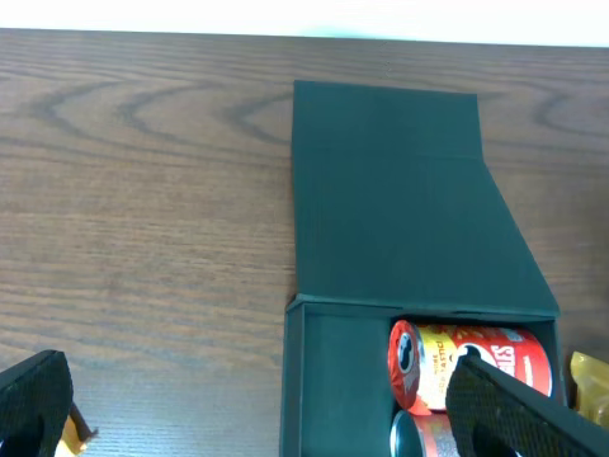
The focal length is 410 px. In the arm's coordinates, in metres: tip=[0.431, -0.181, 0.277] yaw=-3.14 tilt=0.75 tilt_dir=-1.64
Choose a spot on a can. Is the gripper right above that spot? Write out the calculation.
Can: at (426, 347)
Spot straight below the gripper: (234, 357)
Gap right in the image ≈ 0.144 m
Gap up in the image ≈ 0.010 m
Image right, in the arm's axes = (cos(yaw), sin(yaw)) = (cos(-3.14), sin(-3.14)) = (-1.000, -0.002)
Image up, in the arm's axes = (-sin(yaw), cos(yaw)) = (0.002, -1.000)
Move = gap right * image right + gap up * image up = 0.144 * (-1.000, -0.002) + 0.010 * (0.002, -1.000) = (-0.144, -0.010) m
Goal = tip + move = (0.431, -0.181) + (-0.144, -0.010) = (0.287, -0.191) m
Distance to move = sqrt((-0.144)^2 + (-0.010)^2) = 0.144 m
Lined up (within 0.02 m)? 0.144 >= 0.02, so no
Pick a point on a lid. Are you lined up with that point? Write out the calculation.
Lid: at (410, 241)
Spot straight below the gripper: (234, 357)
Gap right in the image ≈ 0.143 m
Gap up in the image ≈ 0.095 m
Image right, in the arm's axes = (cos(yaw), sin(yaw)) = (cos(-3.14), sin(-3.14)) = (-1.000, -0.002)
Image up, in the arm's axes = (-sin(yaw), cos(yaw)) = (0.002, -1.000)
Move = gap right * image right + gap up * image up = 0.143 * (-1.000, -0.002) + 0.095 * (0.002, -1.000) = (-0.143, -0.095) m
Goal = tip + move = (0.431, -0.181) + (-0.143, -0.095) = (0.288, -0.276) m
Distance to move = sqrt((-0.143)^2 + (-0.095)^2) = 0.172 m
Lined up (within 0.02 m)? 0.172 >= 0.02, so no
